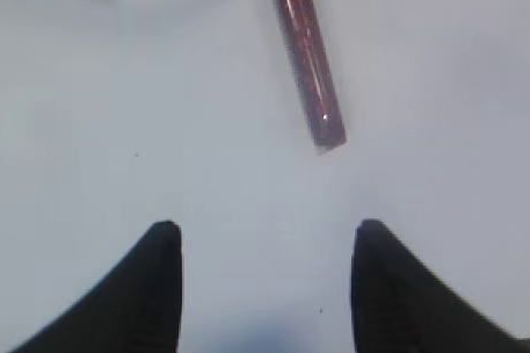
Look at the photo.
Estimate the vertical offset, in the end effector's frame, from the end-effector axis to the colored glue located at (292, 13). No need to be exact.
3 centimetres up

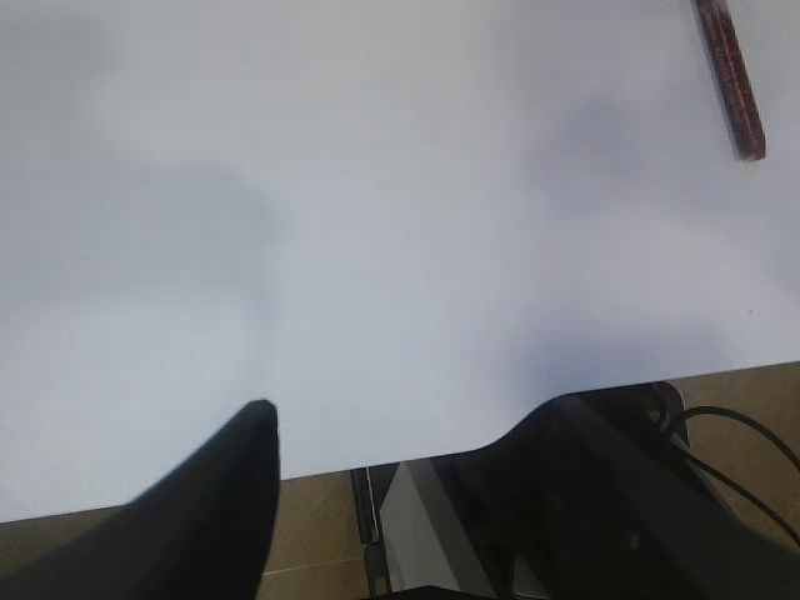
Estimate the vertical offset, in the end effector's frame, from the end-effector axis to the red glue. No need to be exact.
5 centimetres up

